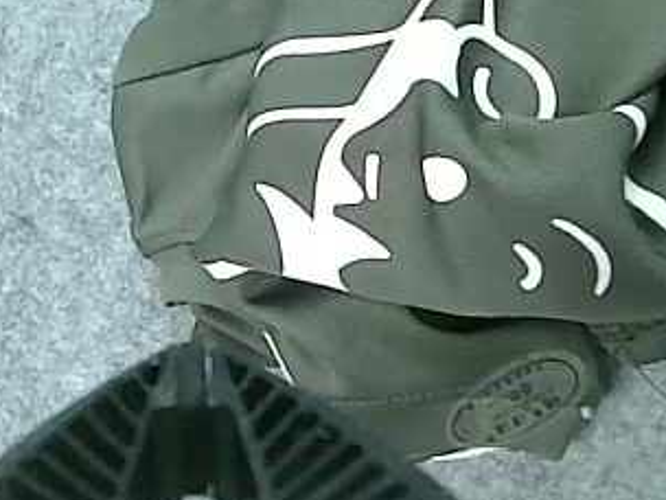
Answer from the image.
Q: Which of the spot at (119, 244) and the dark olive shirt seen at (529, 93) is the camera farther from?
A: the spot at (119, 244)
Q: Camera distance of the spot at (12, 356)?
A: 31.9 cm
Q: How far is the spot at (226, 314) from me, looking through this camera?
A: 27.8 cm
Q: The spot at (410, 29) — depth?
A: 20.9 cm
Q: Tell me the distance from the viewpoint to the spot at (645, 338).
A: 23.6 cm
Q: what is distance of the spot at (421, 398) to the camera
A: 23.6 cm
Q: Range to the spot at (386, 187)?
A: 20.3 cm
